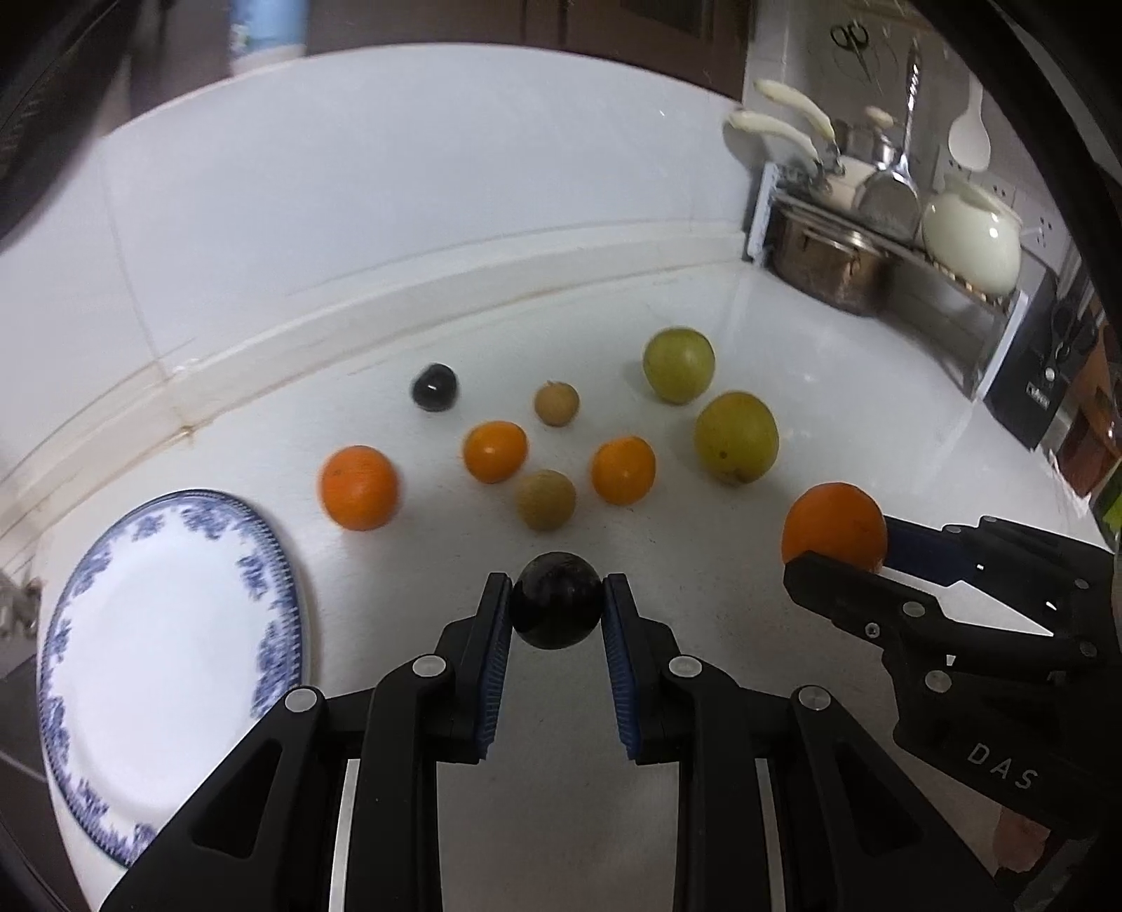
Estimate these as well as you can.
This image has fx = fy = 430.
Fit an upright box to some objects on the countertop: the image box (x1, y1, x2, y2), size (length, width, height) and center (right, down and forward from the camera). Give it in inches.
small brown longan: [516, 469, 576, 532], [1.0, 0.8, 0.9], [-0.2, 0.9, 7.8] in

